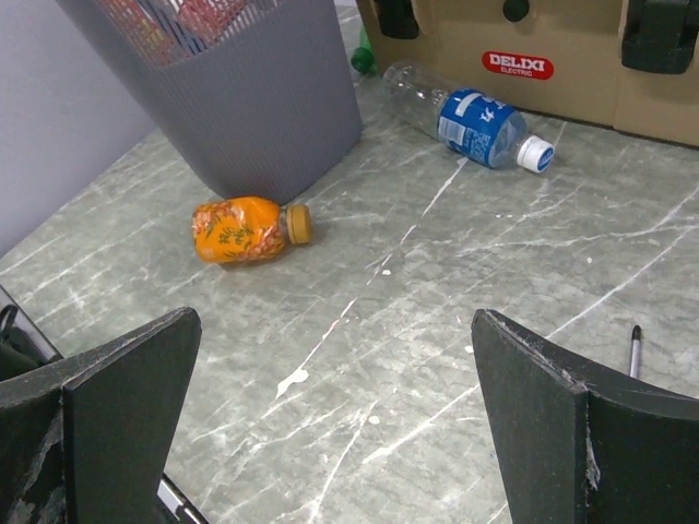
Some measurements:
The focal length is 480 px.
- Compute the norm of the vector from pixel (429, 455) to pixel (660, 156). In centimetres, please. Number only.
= 36
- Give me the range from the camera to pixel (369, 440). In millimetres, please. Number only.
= 362
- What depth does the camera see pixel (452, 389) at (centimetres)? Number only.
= 37
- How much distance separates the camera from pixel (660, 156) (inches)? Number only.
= 18
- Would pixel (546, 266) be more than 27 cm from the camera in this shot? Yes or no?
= Yes
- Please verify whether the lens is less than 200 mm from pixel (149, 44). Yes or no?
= No
